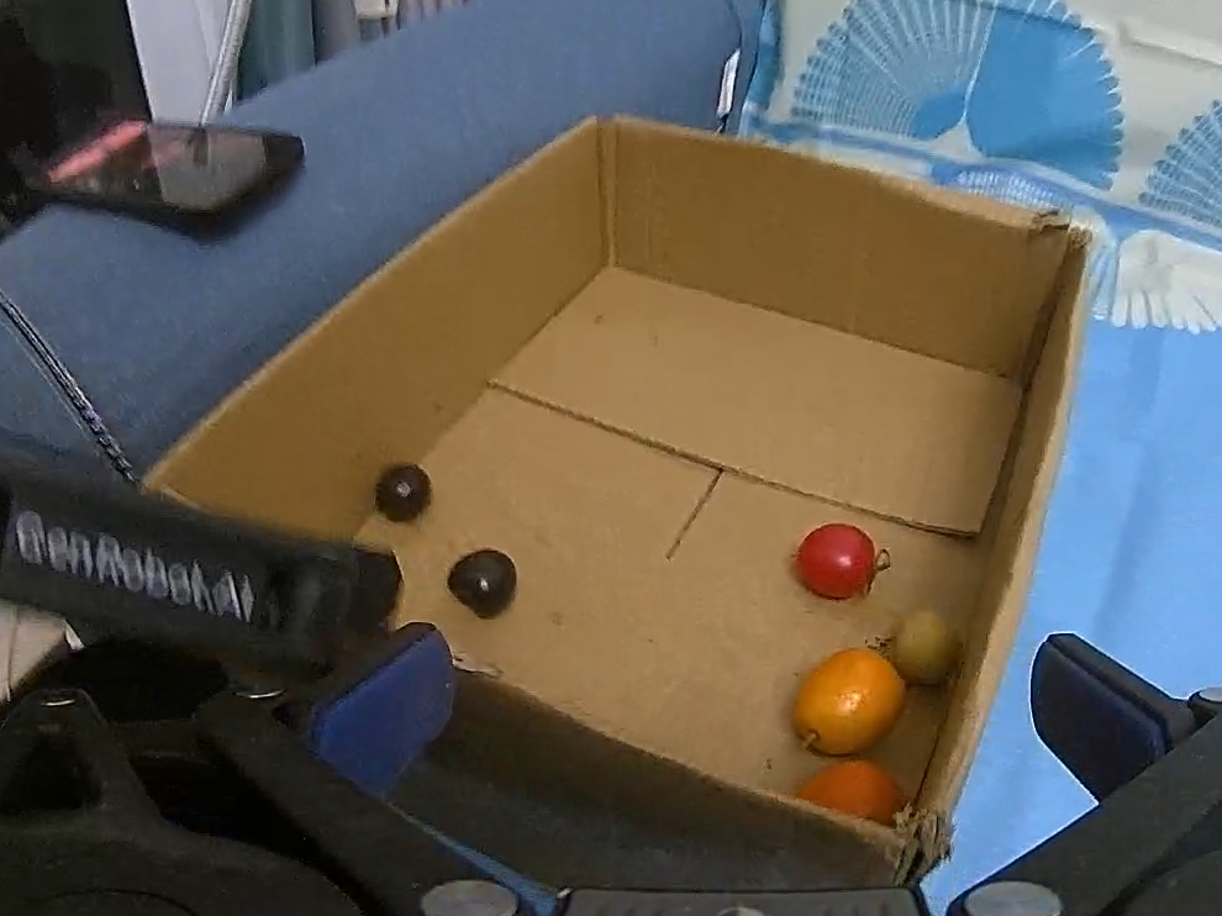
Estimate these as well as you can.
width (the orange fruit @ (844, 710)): 4.1 centimeters
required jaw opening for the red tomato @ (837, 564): 3.2 centimeters
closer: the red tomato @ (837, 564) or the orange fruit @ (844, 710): the orange fruit
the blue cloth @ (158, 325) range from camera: 32.8 centimeters
